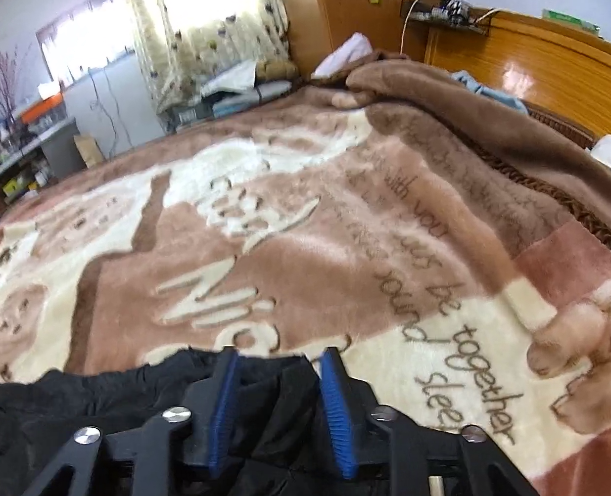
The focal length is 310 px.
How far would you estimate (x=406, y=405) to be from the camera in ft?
0.86

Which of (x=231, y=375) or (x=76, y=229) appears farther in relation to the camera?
(x=76, y=229)

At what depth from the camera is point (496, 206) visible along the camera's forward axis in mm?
364

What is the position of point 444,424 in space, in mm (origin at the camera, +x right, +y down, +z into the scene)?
(140, 165, 238)

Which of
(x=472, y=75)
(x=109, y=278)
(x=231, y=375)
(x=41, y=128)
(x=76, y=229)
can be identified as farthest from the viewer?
(x=41, y=128)

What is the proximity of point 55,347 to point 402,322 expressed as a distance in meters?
0.55

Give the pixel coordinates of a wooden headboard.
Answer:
(577, 72)

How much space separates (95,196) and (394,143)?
2.819 ft

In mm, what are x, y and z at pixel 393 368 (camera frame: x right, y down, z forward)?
(94, 123, 293)

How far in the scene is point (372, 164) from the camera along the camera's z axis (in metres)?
0.57

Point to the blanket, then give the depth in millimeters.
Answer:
[330,245], 430 millimeters

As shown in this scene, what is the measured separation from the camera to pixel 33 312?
43.5 centimetres

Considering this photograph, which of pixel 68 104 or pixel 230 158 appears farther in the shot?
pixel 68 104

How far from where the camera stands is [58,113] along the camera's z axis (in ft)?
4.28

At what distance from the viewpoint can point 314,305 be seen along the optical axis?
37.3cm

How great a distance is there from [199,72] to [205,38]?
8.50 inches

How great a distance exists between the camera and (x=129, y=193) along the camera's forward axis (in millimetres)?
739

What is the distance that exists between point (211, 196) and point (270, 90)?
40.66 inches

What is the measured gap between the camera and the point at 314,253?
0.42 m
